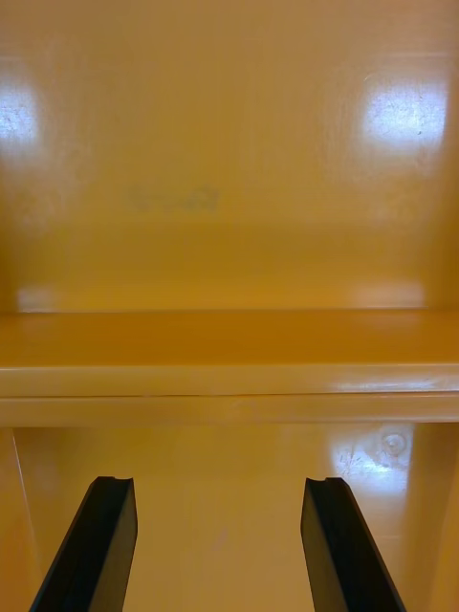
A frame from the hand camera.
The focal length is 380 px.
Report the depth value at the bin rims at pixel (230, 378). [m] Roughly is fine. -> 0.17 meters
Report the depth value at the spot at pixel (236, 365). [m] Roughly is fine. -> 0.17 meters
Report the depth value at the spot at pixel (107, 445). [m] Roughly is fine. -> 0.25 meters
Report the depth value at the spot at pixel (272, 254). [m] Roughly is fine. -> 0.22 meters
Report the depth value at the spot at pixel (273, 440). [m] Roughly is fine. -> 0.25 meters
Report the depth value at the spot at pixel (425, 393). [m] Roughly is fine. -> 0.17 meters
